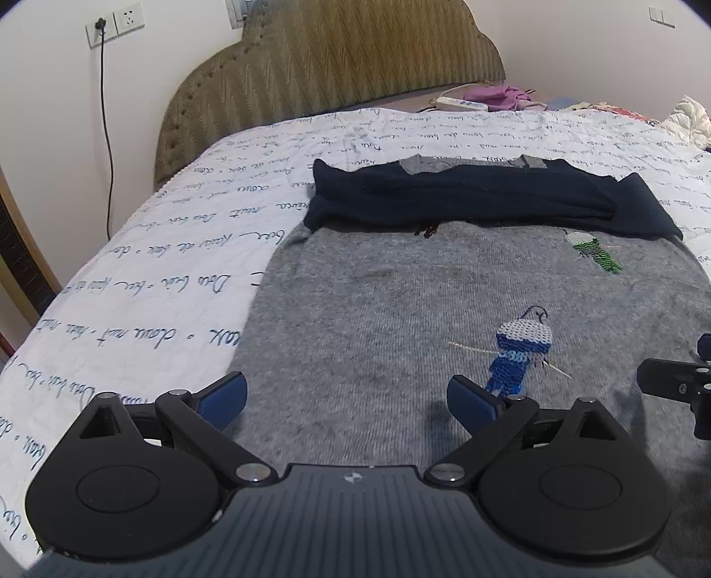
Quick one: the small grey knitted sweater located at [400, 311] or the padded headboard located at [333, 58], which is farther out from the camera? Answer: padded headboard
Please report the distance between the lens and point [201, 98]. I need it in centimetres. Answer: 75.0
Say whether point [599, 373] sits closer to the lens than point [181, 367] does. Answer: yes
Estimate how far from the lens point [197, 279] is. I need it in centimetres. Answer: 27.9
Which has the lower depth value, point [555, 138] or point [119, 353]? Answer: point [119, 353]
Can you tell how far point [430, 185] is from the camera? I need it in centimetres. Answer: 31.4
